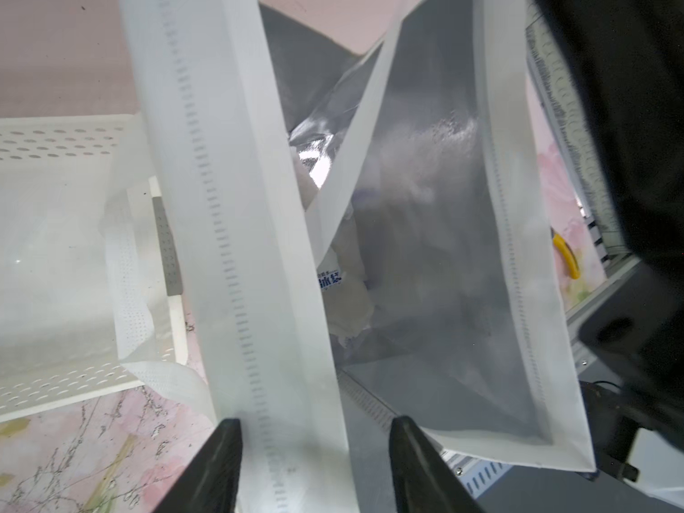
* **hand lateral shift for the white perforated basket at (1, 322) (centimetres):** left by 31.3
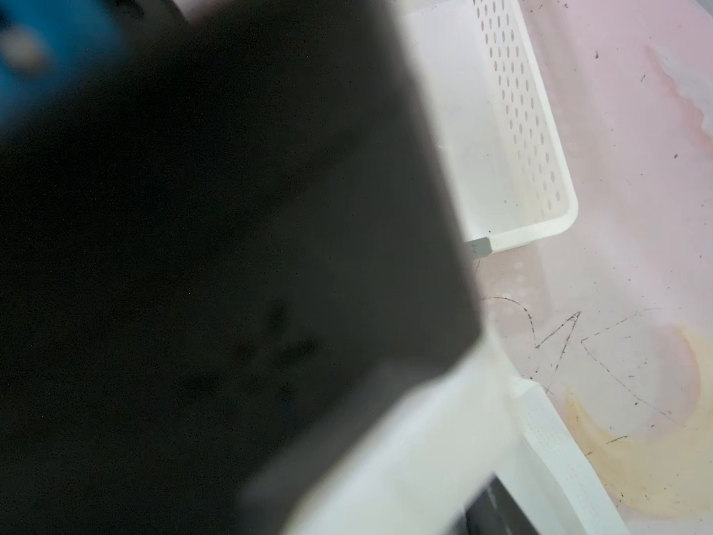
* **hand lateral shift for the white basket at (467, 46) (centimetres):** right by 8.0
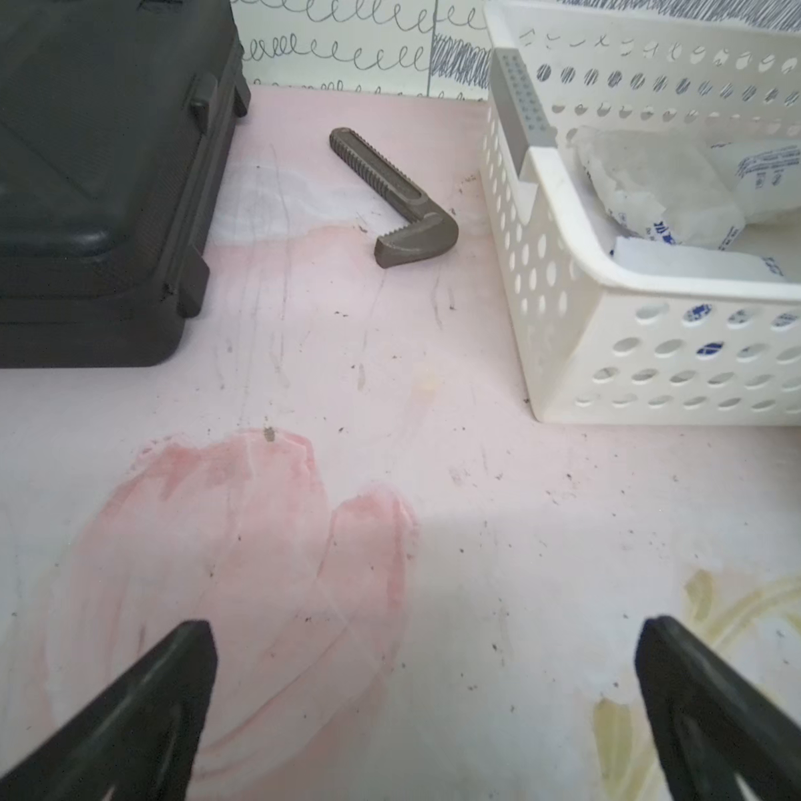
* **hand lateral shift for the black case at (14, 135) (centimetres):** left by 14.2
